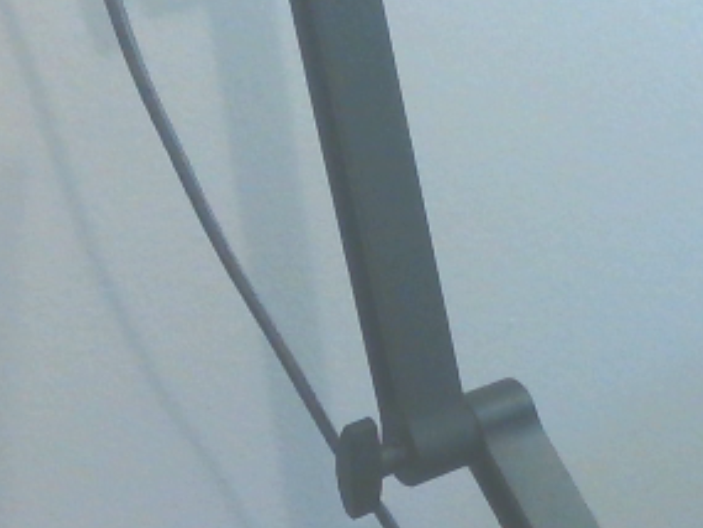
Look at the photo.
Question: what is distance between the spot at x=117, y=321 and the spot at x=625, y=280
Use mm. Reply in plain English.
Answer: The segment joining the spot at x=117, y=321 and the spot at x=625, y=280 has a length of 290 mm.

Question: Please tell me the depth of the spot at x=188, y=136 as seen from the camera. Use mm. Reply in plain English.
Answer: The estimated depth of the spot at x=188, y=136 from the camera is 675 mm.

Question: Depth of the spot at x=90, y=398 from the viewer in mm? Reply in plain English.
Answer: In this image, the depth of the spot at x=90, y=398 is roughly 679 mm.

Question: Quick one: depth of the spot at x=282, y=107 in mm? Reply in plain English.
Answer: From where the picture was taken, the spot at x=282, y=107 is about 694 mm away.

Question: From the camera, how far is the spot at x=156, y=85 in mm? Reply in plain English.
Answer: The camera is separated from the spot at x=156, y=85 by 656 mm.

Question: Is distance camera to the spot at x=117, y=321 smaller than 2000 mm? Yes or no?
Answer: yes

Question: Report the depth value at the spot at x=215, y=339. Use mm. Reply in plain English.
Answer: The spot at x=215, y=339 lies at roughly 704 mm from the camera.

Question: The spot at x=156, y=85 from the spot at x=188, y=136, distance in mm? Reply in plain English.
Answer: Straight-line distance, the spot at x=156, y=85 to the spot at x=188, y=136: 30 mm.

